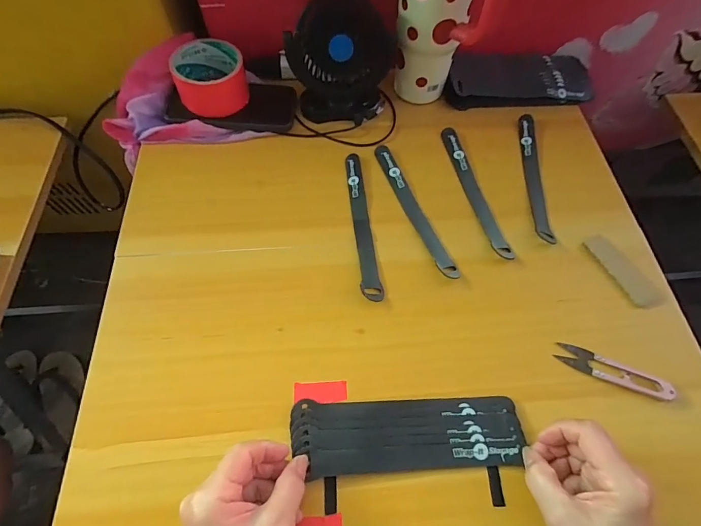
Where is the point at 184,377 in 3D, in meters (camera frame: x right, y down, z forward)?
(-0.159, 0.110, 0.355)

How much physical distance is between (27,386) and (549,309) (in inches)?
44.46

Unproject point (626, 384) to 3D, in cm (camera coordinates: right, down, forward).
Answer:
(25.4, 11.1, 34.1)

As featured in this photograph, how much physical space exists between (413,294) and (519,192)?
19.4 cm

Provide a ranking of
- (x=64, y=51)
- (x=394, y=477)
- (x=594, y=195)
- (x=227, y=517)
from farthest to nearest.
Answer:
(x=64, y=51) → (x=594, y=195) → (x=394, y=477) → (x=227, y=517)

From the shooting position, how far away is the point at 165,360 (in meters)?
0.358

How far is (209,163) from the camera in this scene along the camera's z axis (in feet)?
1.506

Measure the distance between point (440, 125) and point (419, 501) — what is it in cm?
42.9

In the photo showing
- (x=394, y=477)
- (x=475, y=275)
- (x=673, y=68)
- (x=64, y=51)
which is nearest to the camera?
(x=394, y=477)

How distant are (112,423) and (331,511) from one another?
8.07 inches

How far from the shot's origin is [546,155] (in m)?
0.469

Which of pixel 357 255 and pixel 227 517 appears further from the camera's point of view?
pixel 357 255

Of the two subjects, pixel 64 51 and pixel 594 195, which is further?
pixel 64 51

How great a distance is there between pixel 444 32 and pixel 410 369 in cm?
37.1

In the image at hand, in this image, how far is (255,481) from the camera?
0.294 meters

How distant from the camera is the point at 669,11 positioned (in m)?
0.487

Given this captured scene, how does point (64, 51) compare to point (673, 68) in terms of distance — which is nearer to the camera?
point (673, 68)

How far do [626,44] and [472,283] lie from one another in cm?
45.1

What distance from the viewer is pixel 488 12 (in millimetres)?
367

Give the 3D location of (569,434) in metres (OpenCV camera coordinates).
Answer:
(0.168, 0.132, 0.285)

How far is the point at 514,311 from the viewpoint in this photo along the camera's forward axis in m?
0.379

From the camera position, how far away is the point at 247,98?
19.18 inches

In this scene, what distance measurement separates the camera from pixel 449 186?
0.452m
